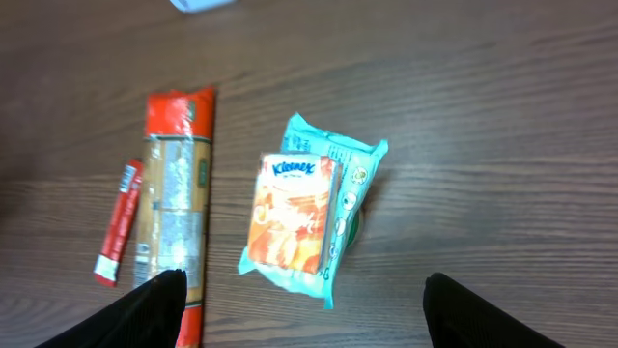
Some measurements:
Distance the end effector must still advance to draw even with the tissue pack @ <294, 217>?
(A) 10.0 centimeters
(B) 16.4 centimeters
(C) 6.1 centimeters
A
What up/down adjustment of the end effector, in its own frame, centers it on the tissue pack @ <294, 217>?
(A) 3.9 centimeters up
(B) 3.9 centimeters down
B
